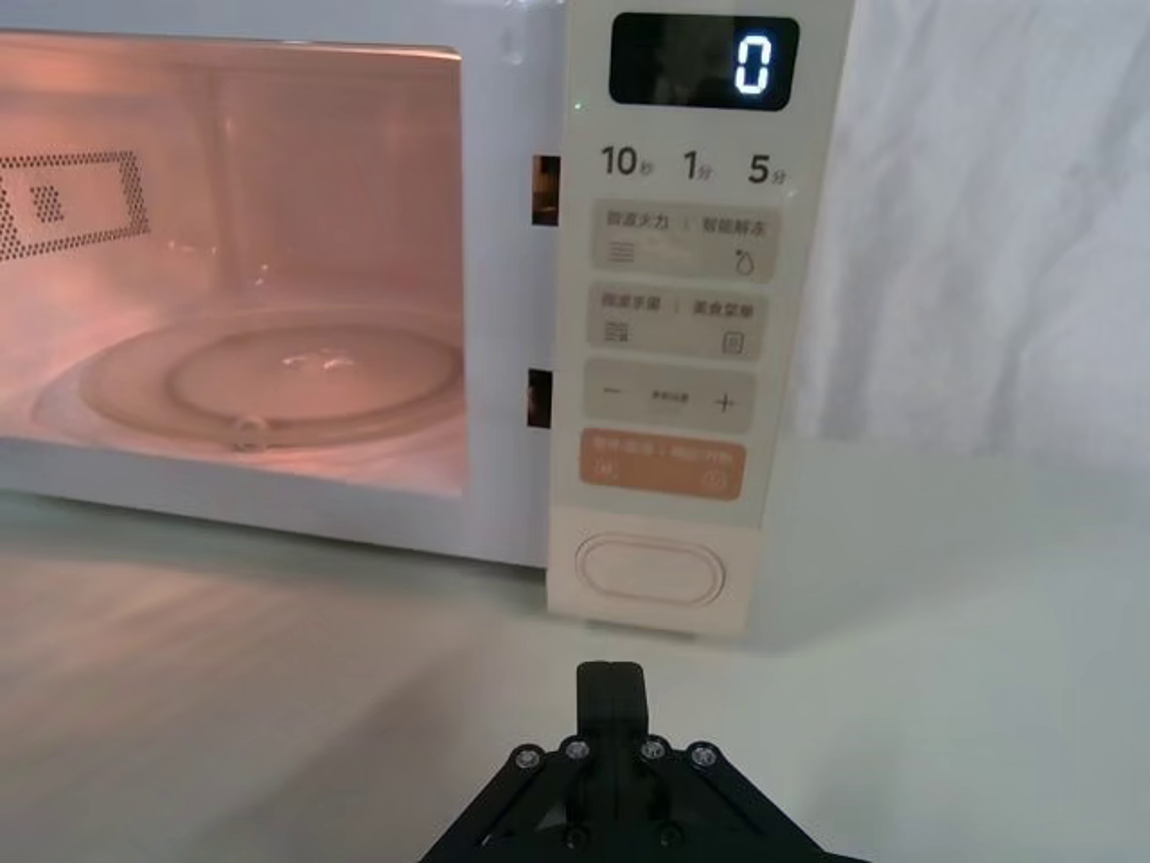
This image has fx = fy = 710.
The actual length of the large cream pill-shaped button located at (651, 572) is close to 2.3 inches.
From where the picture was taken, the wide orange key located at (663, 468) is about 10.1 inches away.
From the look of it, the large cream pill-shaped button located at (651, 572) is 10.8 inches from the camera.
